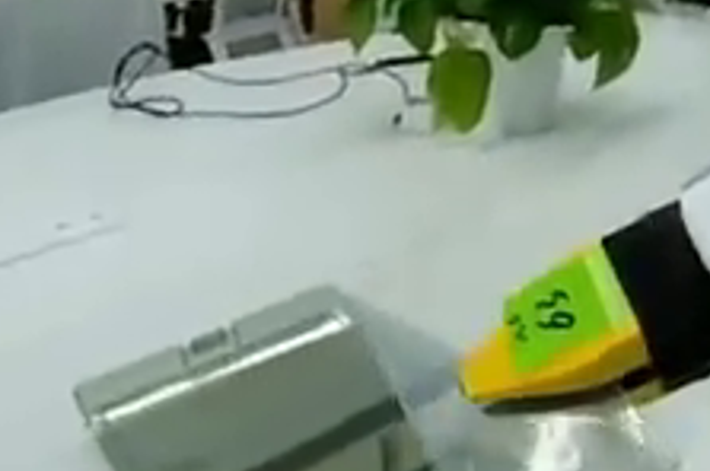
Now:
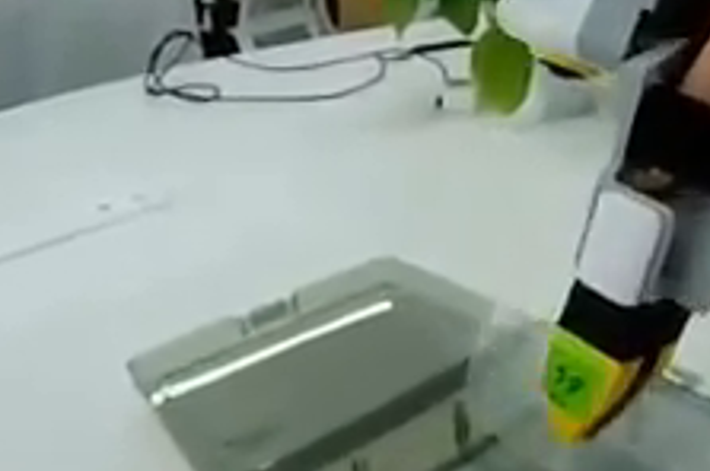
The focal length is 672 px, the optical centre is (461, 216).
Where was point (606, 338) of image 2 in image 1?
moved
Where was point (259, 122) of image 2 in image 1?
[220, 138]
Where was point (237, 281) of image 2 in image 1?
[185, 305]
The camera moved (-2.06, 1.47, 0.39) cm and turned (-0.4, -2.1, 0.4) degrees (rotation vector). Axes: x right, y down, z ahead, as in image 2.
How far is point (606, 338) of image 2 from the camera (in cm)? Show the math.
In image 1: it moved, so can't triangulate
Estimated depth ≈ 19.3 cm
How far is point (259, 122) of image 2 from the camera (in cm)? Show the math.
In image 1: (220, 138)
Lens distortion: too large to triangulate
Estimated depth ≈ 75.3 cm
